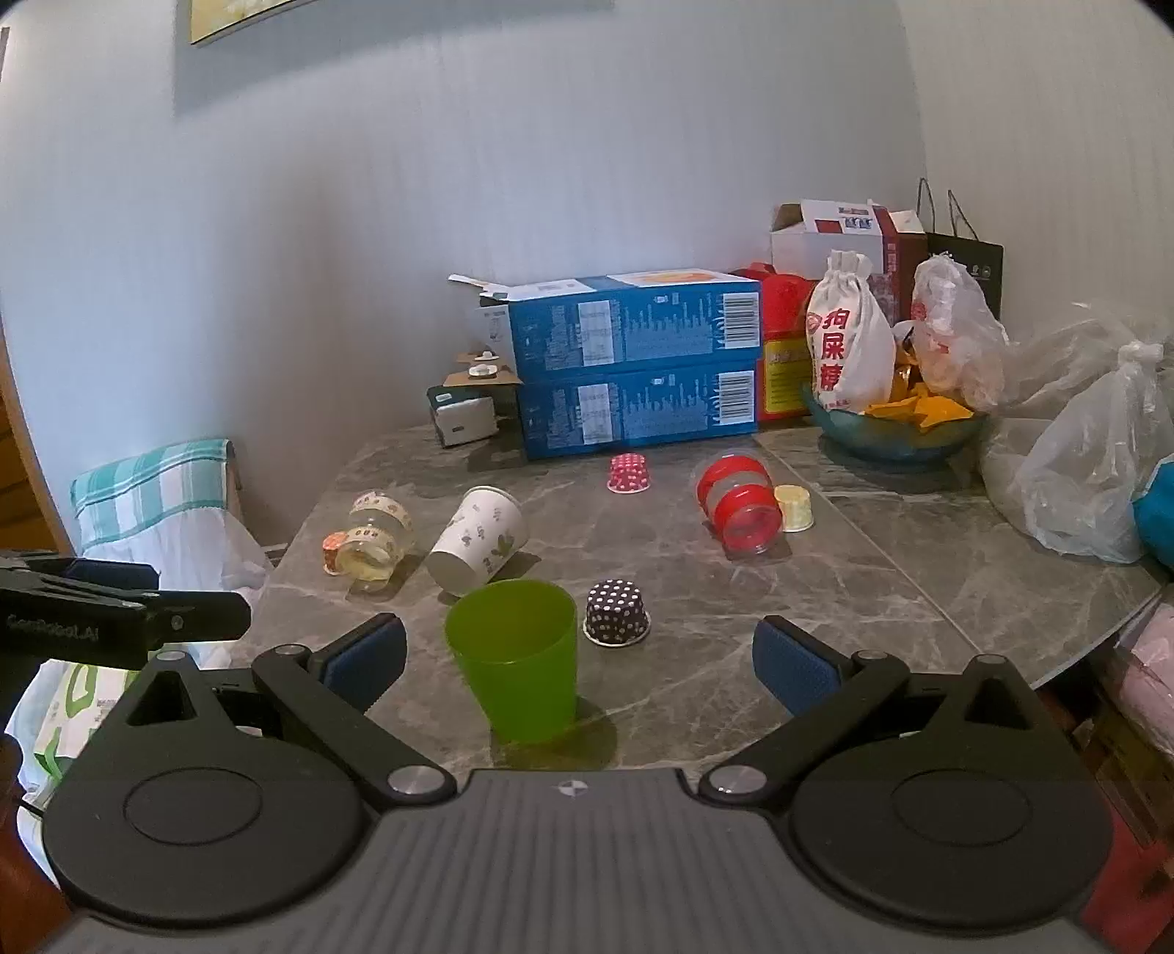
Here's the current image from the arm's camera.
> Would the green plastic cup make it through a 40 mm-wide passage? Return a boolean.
false
